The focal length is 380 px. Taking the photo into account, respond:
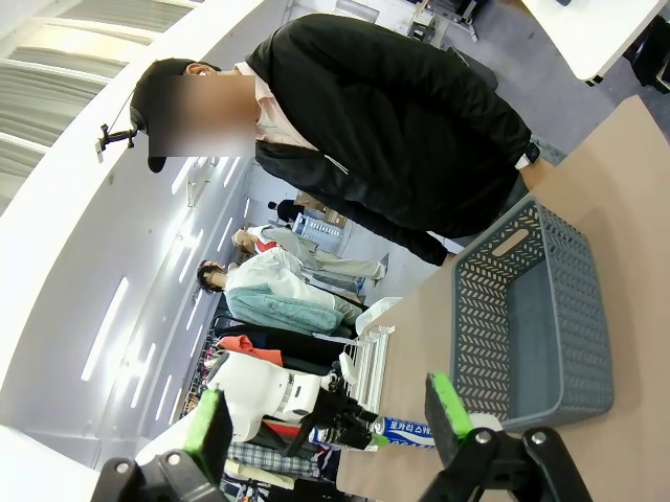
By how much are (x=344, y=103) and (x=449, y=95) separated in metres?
0.20

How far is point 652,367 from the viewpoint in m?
0.35

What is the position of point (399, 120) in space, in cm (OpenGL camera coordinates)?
(13.8, 28.0, -70.8)

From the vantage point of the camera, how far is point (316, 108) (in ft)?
2.24

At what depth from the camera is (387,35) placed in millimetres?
619

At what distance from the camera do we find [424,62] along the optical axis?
624mm

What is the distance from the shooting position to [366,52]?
61.8 cm

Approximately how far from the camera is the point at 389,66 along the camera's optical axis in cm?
62.7

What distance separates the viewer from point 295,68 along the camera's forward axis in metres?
0.65

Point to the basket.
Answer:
[523,315]

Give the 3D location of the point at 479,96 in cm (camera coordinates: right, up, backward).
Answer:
(29.1, 32.2, -65.3)

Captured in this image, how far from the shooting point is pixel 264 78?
2.192ft
